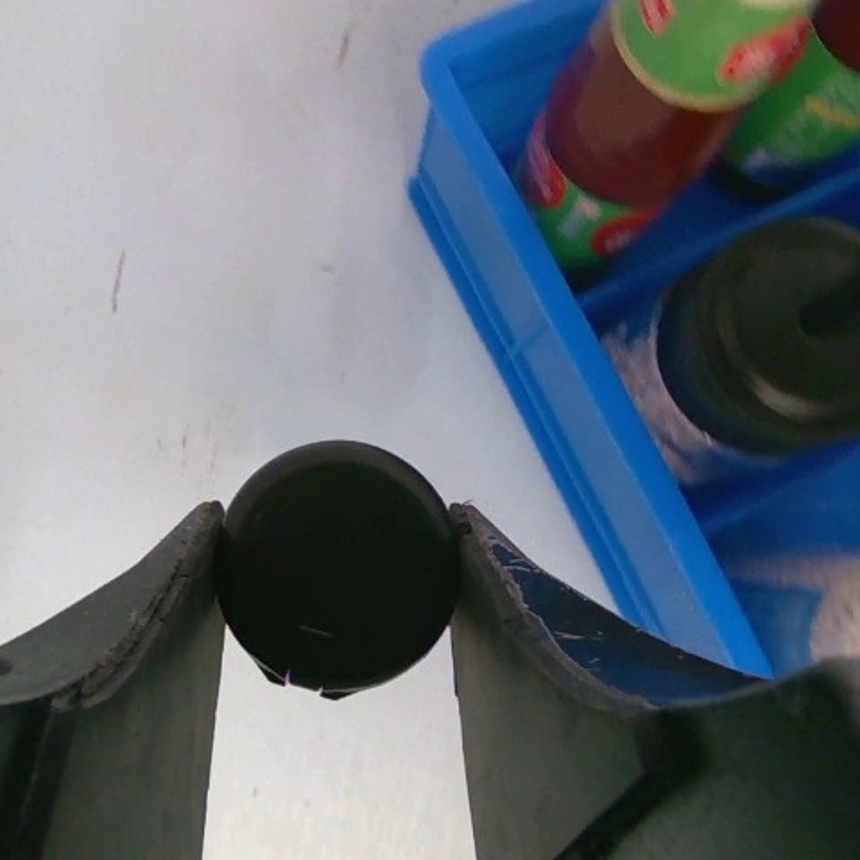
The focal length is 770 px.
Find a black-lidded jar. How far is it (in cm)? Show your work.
Location: (769, 362)
Edge pixels: (744, 236), (845, 440)
Apparent size = √((845 - 744)² + (440 - 236)²) = 228 px
True size ≈ 5.8 cm
Depth = focal length × true size / apparent size = 770 × 5.8 / 228 = 19.6 cm
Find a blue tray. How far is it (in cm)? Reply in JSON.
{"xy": [658, 529], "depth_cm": 21.9}
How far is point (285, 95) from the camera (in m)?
0.327
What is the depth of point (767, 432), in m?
0.195
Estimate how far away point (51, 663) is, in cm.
7.6
